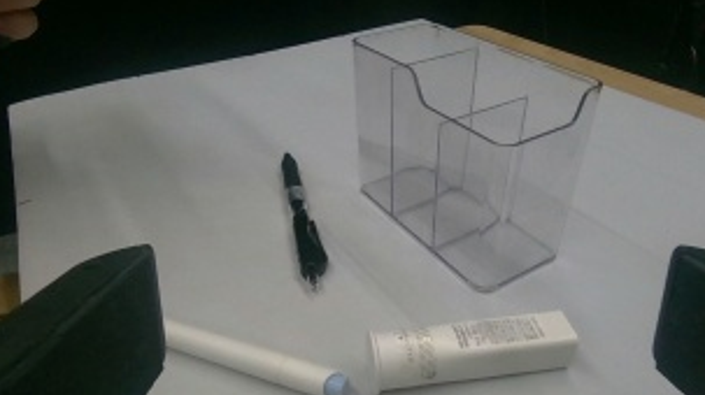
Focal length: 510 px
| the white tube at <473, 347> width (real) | 1 in. |
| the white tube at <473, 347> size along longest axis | 3 in. |
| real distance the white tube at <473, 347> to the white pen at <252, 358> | 4 in. |
